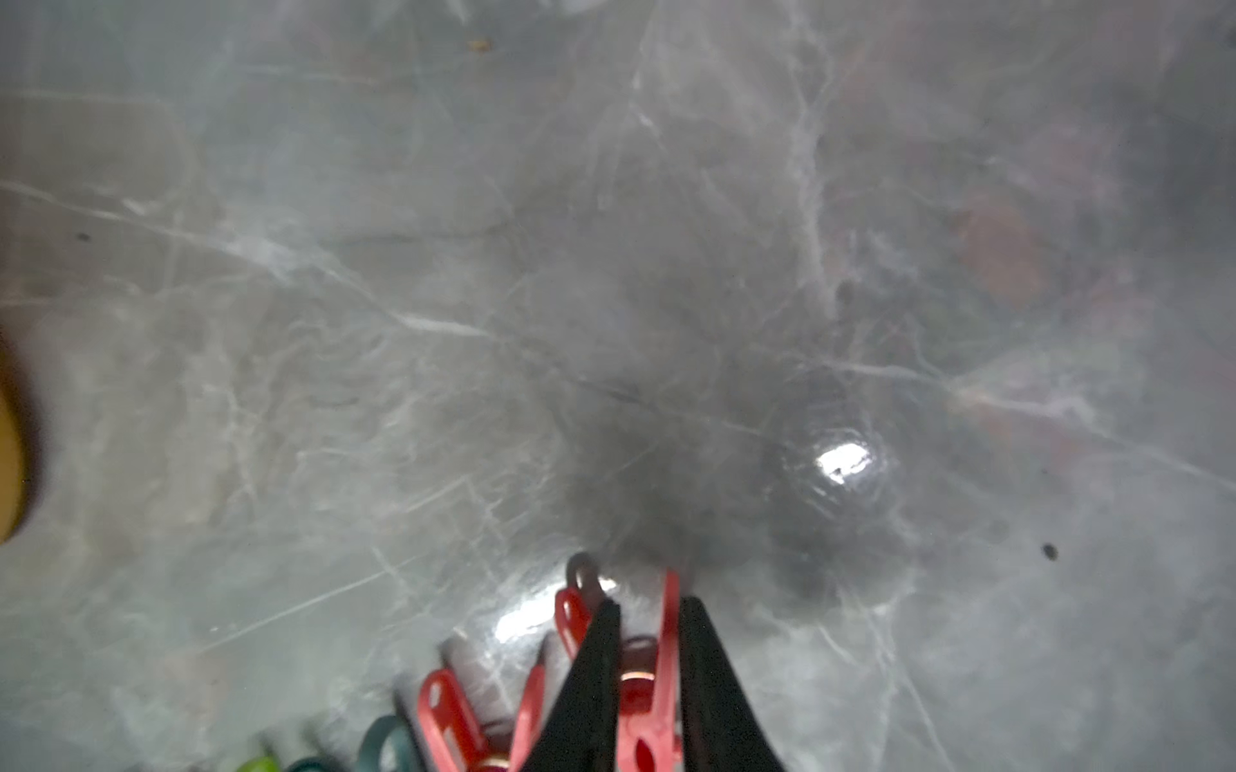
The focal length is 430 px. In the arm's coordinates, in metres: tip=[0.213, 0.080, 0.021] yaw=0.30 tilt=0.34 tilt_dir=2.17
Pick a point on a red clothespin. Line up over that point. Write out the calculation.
Red clothespin: pixel (658, 683)
Where the gripper would land: (638, 622)
Error right in the image: about 0.004 m
Error up in the image: about -0.020 m
Image right, in the arm's axes = (cos(yaw), sin(yaw)) = (cos(0.30), sin(0.30)) = (0.955, 0.296)
Image up, in the arm's axes = (-sin(yaw), cos(yaw)) = (-0.296, 0.955)
Move = error right * image right + error up * image up = 0.004 * (0.955, 0.296) + (-0.020) * (-0.296, 0.955) = (0.010, -0.018) m
Goal = tip + move = (0.213, 0.080) + (0.010, -0.018) = (0.223, 0.062) m
Distance to move = sqrt(0.010^2 + (-0.018)^2) = 0.021 m
Lined up already (within 0.02 m)? 0.021 >= 0.02, so no
